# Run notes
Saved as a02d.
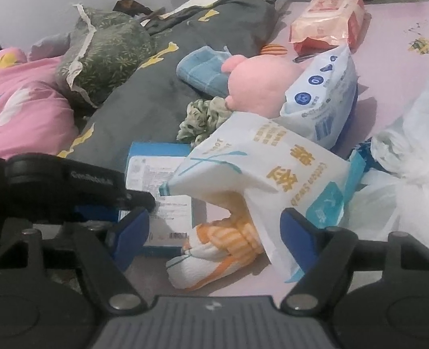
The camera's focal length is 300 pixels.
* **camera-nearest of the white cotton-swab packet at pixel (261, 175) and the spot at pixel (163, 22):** The white cotton-swab packet at pixel (261, 175)
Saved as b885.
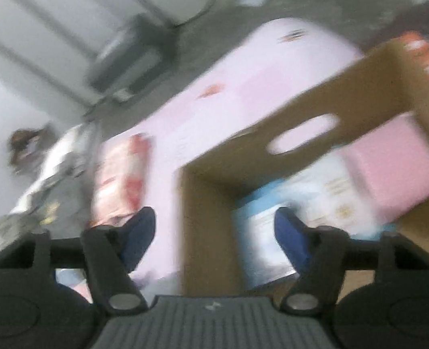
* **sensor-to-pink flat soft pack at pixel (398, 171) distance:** 0.265m
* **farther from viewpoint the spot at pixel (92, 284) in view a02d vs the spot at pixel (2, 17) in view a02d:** The spot at pixel (2, 17) in view a02d
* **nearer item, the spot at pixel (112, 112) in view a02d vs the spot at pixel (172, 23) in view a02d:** The spot at pixel (112, 112) in view a02d
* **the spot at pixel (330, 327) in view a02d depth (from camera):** 0.052m
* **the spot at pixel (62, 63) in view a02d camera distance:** 0.518m
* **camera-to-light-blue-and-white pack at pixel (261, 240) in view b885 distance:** 0.359m
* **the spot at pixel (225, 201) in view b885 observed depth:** 0.405m
